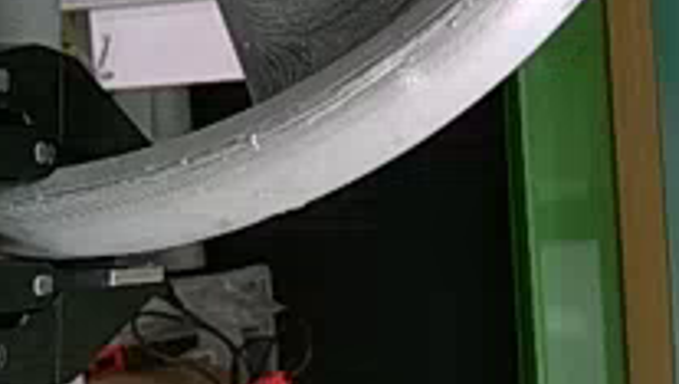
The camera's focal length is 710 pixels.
**How much distance separates the camera from the point at (x=145, y=31) in cm? Use a full sentence.**
The range from the camera to the point at (x=145, y=31) is 95.1 cm.

**Do you think the point at (x=562, y=175) or the point at (x=270, y=382) is closer to the camera? Use a full sentence.**
Of the point at (x=270, y=382) and the point at (x=562, y=175), the one nearer the lens is the point at (x=562, y=175).

**Which sits in front relative to the camera, the point at (x=536, y=280) or the point at (x=165, y=346)? Use a full sentence.**
Of the point at (x=536, y=280) and the point at (x=165, y=346), the lower depth value goes to the point at (x=536, y=280).

**Tell me the distance between the camera and the point at (x=378, y=264). I need it in cm. Use a full sentence.**
The camera sees the point at (x=378, y=264) at a depth of 128.8 cm.

**Compute the depth of the point at (x=234, y=241) in camera coordinates. I need it in cm. Use a full sentence.**
Judging by eye, the point at (x=234, y=241) is 134.3 cm from the camera.

